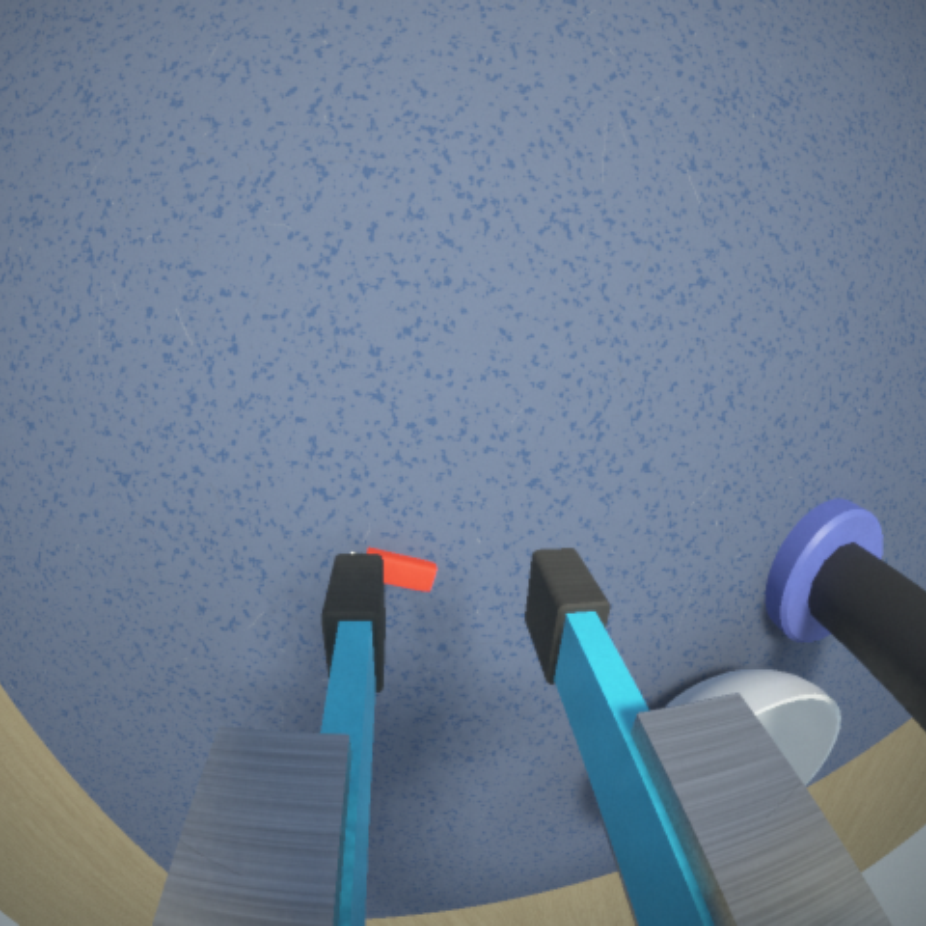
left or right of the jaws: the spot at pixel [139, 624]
left

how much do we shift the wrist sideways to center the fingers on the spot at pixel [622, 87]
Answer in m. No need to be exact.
right 0.09

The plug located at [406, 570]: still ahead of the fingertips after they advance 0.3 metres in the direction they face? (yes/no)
no

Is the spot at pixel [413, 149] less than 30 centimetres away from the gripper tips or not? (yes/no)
yes

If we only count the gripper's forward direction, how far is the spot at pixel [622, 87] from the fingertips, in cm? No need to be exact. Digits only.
13

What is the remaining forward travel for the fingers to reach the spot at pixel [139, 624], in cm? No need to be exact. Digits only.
12

